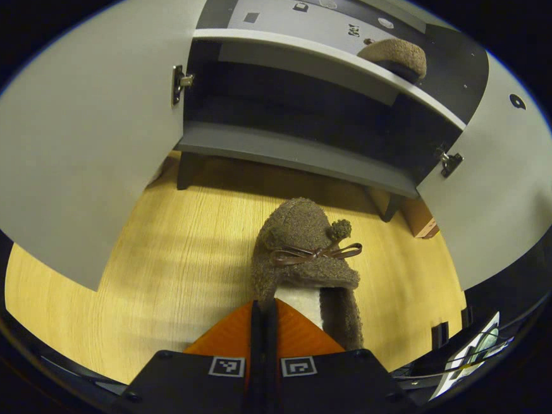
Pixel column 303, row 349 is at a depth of 73 mm.
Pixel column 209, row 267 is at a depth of 282 mm.
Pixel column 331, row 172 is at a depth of 333 mm.
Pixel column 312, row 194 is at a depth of 456 mm.
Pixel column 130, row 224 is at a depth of 282 mm.
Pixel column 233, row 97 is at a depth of 426 mm.
